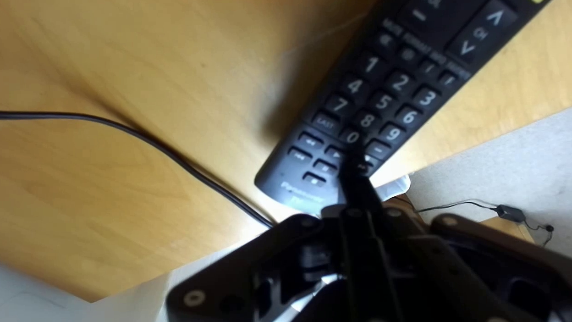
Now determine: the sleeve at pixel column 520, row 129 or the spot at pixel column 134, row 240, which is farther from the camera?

Not in the image

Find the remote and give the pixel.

column 382, row 100

